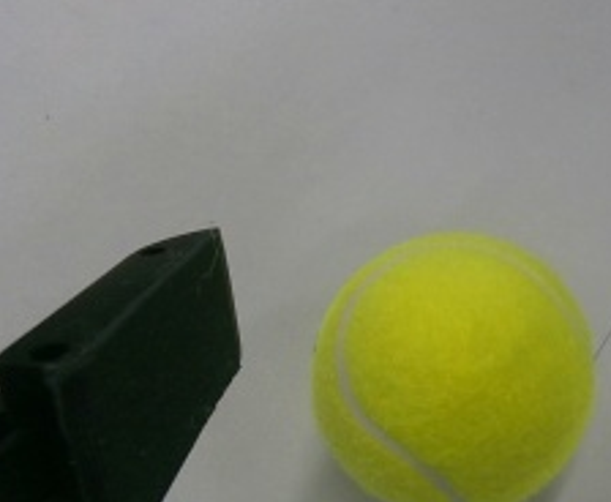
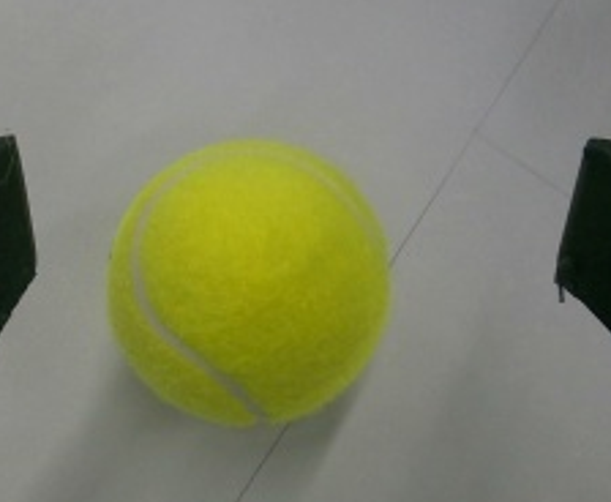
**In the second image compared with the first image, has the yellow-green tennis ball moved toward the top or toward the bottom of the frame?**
toward the top

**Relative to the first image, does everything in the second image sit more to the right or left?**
left

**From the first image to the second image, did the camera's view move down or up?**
down

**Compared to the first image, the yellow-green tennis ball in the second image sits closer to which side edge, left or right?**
left

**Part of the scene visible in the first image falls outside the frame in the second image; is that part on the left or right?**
left

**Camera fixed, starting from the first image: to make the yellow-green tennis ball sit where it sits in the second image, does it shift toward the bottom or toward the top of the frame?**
toward the top

